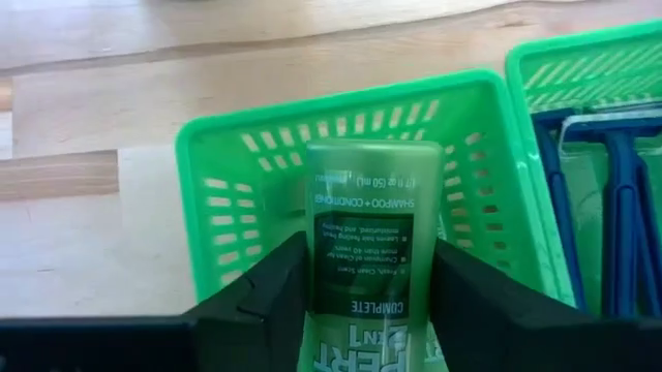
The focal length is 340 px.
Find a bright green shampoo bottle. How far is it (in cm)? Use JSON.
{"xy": [373, 186], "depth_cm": 7.8}
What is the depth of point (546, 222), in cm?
11.0
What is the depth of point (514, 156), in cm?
11.1
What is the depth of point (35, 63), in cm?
17.3
